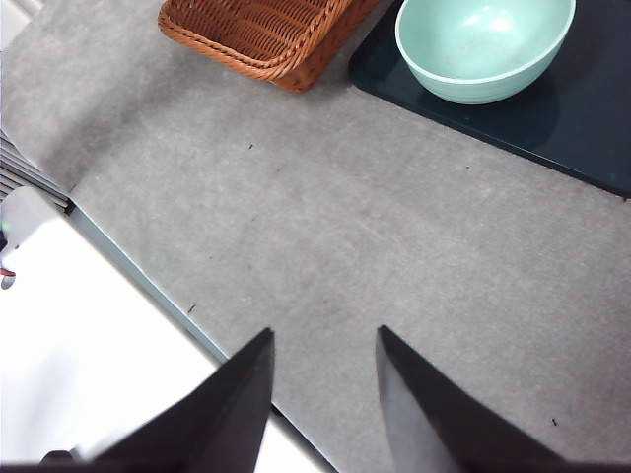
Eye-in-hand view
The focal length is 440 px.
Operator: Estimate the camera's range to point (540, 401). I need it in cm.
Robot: 26.6
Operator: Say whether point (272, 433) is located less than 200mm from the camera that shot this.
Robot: Nope.
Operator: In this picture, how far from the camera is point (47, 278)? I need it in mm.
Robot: 446
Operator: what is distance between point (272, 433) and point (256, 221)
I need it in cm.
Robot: 17.0
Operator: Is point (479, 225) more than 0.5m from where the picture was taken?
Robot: Nope.
